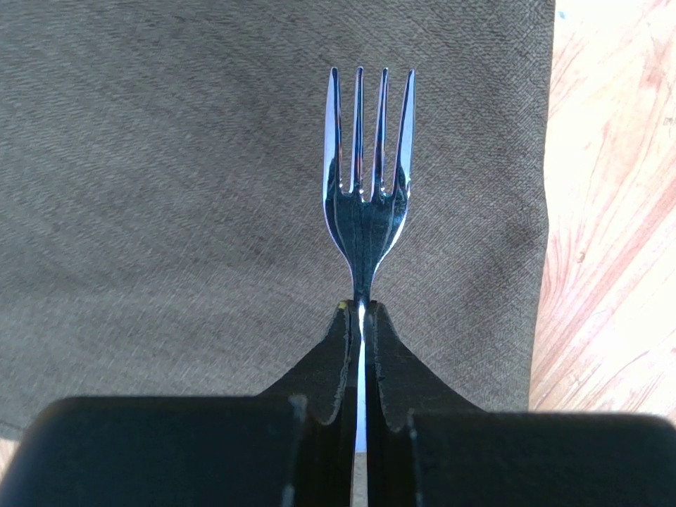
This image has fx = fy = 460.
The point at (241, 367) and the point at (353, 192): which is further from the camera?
the point at (241, 367)
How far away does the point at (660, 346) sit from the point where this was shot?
about 20.0 cm
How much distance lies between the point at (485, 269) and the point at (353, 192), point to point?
about 8.2 cm
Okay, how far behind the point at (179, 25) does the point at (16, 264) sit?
about 4.6 cm
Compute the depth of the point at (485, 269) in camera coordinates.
about 17.9 cm
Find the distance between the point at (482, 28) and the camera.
about 13.7 cm
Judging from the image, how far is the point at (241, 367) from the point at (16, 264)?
about 9.9 cm
